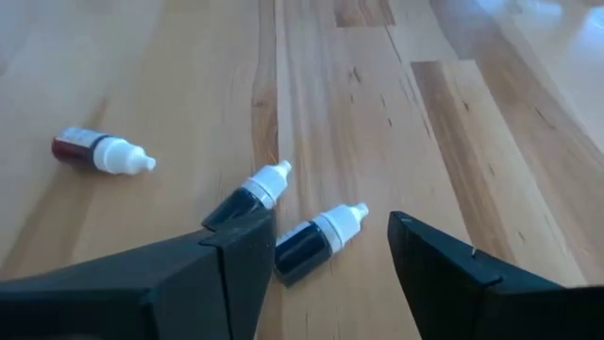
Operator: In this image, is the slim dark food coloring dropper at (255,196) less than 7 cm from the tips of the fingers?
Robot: yes
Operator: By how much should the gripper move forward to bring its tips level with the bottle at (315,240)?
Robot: roughly 1.2 cm
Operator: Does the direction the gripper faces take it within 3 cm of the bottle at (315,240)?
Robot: yes
